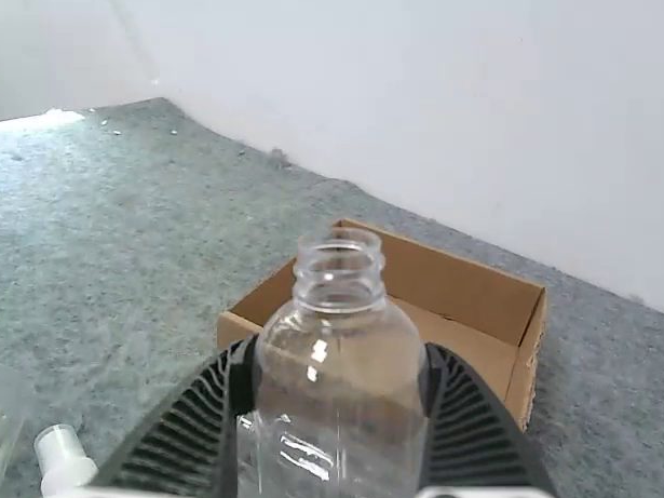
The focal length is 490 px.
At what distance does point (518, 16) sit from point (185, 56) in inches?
17.51

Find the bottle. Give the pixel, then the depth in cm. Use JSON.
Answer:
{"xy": [336, 318], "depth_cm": 11.1}

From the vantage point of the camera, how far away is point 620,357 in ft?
1.182

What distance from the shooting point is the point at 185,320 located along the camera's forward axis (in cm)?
33.3

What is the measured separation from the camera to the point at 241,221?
1.523 feet

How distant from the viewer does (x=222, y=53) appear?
0.628 m

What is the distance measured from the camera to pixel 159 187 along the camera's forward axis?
19.97 inches

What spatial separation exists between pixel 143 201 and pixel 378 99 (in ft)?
0.858

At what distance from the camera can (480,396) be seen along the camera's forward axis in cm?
10.1

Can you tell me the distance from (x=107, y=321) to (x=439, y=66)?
0.365m

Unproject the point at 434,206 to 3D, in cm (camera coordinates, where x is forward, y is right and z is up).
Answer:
(52.1, 11.0, 4.5)

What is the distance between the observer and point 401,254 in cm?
36.6

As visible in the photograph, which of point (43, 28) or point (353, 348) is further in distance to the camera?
point (43, 28)

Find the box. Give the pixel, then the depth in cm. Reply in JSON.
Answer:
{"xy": [461, 286], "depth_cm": 35.3}

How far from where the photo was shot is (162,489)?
7.8 cm

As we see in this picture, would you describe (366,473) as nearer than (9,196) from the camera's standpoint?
Yes

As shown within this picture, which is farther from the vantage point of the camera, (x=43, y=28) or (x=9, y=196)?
(x=43, y=28)

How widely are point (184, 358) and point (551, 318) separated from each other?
0.285m

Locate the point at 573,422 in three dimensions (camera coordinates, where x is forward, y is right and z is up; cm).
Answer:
(29.7, 14.9, -10.7)
